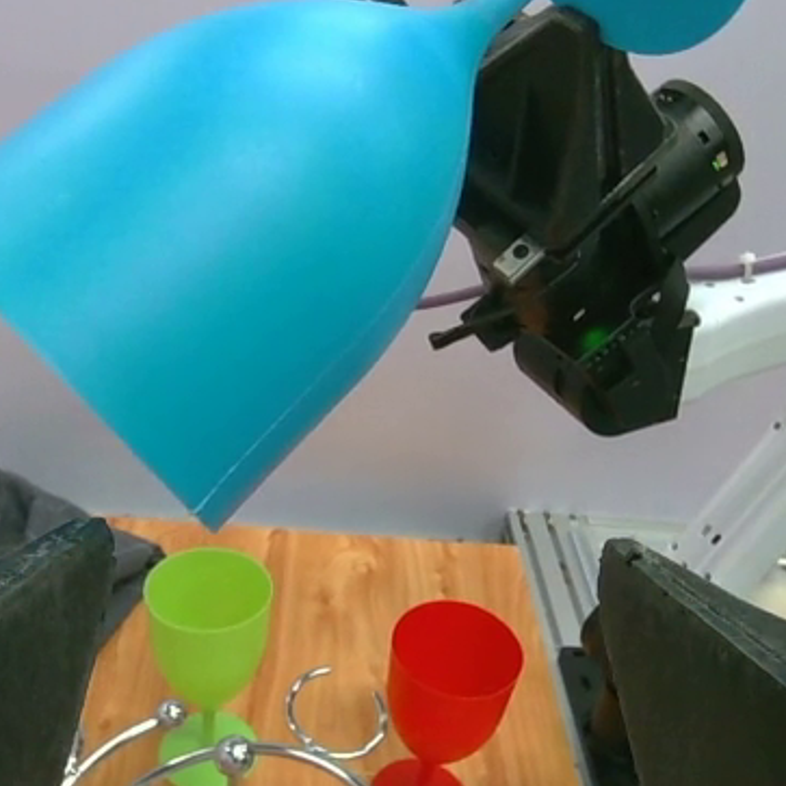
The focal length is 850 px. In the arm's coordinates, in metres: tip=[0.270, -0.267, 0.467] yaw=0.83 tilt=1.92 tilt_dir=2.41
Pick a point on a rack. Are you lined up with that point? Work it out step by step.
Rack: at (232, 778)
Going straight down, the gripper lands: below the picture
Gap right in the picture ≈ -0.031 m
Gap up in the picture ≈ 0.067 m
Picture right, in the arm's axes = (cos(yaw), sin(yaw)) = (cos(0.83), sin(0.83)) = (0.675, 0.738)
Picture up, in the arm's axes = (-sin(yaw), cos(yaw)) = (-0.738, 0.675)
Move = gap right · picture right + gap up · picture up = -0.031 · (0.675, 0.738) + 0.067 · (-0.738, 0.675) = (-0.070, 0.022) m
Goal = tip + move = (0.270, -0.267) + (-0.070, 0.022) = (0.200, -0.245) m
Length of the move = √((-0.070)² + 0.022²) = 0.073 m
Lined up (within 0.02 m)? 0.073 ≥ 0.02, so no
